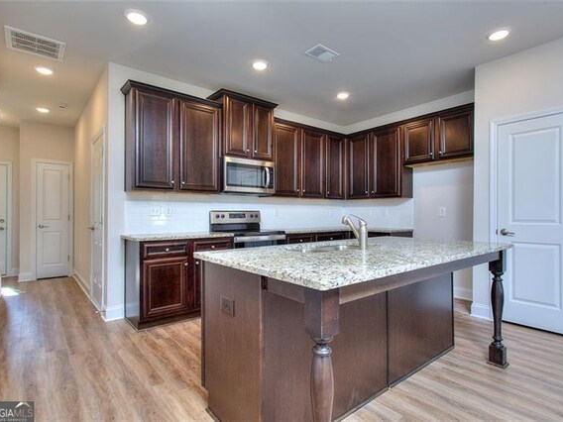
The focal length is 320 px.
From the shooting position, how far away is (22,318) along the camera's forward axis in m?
3.38

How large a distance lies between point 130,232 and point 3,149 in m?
4.10

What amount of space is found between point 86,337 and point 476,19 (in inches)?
165

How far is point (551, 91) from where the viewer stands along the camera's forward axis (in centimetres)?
284

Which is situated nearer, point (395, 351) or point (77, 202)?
point (395, 351)

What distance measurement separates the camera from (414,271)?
1494 mm

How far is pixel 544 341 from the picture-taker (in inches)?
105

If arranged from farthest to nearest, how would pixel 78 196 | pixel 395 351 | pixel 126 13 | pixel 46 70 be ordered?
pixel 78 196
pixel 46 70
pixel 126 13
pixel 395 351

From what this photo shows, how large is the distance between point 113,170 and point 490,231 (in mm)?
3901

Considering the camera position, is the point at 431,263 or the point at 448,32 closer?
the point at 431,263

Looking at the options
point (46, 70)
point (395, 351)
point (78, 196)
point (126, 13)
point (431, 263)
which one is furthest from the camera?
point (78, 196)

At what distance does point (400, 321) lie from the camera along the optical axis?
2070mm

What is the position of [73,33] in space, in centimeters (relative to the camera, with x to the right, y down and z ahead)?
(-177, -152, 278)

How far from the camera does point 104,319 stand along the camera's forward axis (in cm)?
331

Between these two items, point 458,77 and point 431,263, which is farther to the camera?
point 458,77

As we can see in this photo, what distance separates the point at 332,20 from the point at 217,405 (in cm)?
277

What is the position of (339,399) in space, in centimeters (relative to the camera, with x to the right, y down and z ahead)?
(31, 101, 171)

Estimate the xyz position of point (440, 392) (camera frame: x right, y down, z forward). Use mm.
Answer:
(968, 1105, 1922)

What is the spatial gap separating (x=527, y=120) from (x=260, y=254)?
9.74ft

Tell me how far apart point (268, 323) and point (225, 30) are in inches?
95.5

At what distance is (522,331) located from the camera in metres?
2.90

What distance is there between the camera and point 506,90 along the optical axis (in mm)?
3120

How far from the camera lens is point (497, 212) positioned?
317 centimetres
